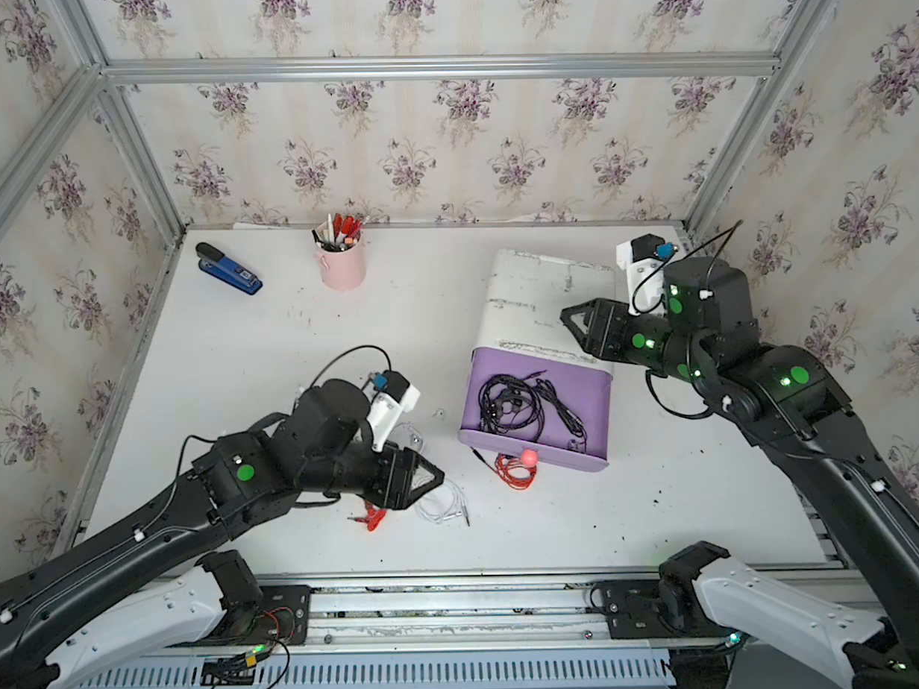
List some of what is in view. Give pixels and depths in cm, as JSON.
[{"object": "red wired earphones coiled", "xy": [519, 472], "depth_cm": 88.0}, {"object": "blue stapler", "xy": [213, 262], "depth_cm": 111.8}, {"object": "aluminium front rail", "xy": [353, 611], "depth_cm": 76.3}, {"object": "red scissors in cup", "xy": [347, 226], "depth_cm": 106.2}, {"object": "pink pen cup", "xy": [340, 271], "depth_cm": 112.3}]
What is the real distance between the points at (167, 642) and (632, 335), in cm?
60.1
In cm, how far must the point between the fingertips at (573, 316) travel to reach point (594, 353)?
10.9
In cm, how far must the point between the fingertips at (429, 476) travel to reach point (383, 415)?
11.2
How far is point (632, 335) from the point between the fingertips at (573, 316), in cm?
11.7
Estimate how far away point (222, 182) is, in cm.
117.6
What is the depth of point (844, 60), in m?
0.87
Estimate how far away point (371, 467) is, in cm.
60.7
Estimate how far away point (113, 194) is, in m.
1.03
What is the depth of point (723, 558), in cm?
65.2
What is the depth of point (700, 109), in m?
1.06
